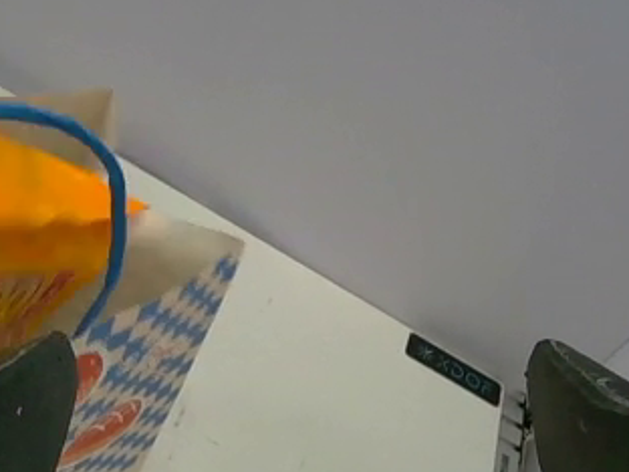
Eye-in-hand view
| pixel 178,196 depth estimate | 77.6 cm. |
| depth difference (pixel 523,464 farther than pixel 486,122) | 10.4 cm. |
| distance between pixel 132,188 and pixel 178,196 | 4.6 cm. |
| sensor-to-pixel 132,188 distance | 75.4 cm. |
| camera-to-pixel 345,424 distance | 67.5 cm. |
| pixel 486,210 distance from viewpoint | 70.5 cm. |
